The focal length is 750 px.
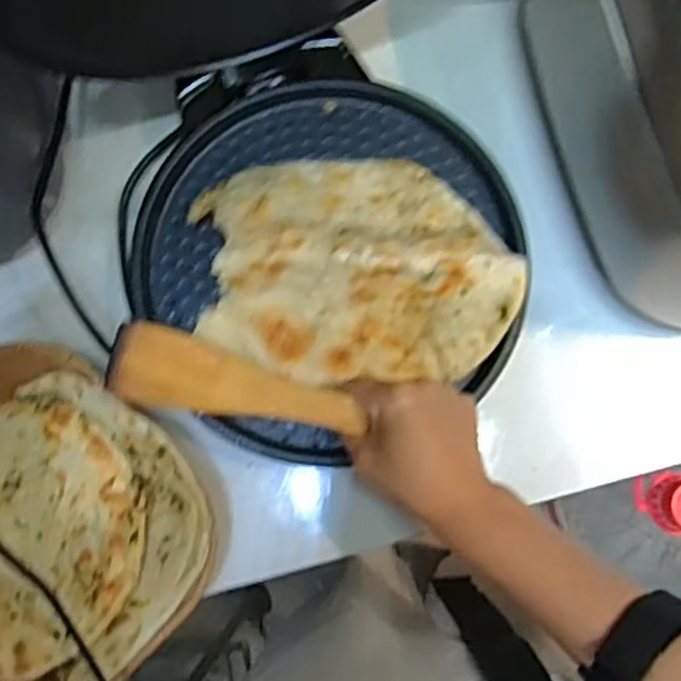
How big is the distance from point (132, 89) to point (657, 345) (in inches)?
24.86

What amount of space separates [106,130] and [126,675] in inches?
17.01

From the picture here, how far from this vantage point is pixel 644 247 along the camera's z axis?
22.05 inches

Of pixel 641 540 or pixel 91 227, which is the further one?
pixel 641 540

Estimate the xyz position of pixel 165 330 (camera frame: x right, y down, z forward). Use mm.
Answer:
(-114, -7, 483)

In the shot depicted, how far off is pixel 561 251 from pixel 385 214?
0.551 feet

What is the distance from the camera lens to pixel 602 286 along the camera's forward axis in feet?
1.964

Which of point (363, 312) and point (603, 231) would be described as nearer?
point (363, 312)

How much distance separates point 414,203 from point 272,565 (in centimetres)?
29.7

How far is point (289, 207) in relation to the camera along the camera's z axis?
534mm

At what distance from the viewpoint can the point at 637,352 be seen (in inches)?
33.89

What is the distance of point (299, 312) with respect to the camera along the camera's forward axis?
1.737 feet

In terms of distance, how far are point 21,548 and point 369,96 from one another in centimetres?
42.1

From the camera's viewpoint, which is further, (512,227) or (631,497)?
(631,497)

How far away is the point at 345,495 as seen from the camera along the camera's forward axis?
589 millimetres

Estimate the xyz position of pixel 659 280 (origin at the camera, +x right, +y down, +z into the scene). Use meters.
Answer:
(0.236, -0.045, 0.554)

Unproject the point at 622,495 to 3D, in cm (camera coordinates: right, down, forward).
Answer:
(38.9, 21.2, 104.8)

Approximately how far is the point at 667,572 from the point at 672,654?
77.3 cm

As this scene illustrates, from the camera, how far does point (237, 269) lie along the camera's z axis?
498mm

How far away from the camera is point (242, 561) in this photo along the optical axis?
0.586 meters

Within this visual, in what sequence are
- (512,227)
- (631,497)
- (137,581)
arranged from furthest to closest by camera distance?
(631,497) > (512,227) > (137,581)

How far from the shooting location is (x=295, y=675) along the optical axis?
49.6 centimetres

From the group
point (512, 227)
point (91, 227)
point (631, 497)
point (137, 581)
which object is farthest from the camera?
point (631, 497)
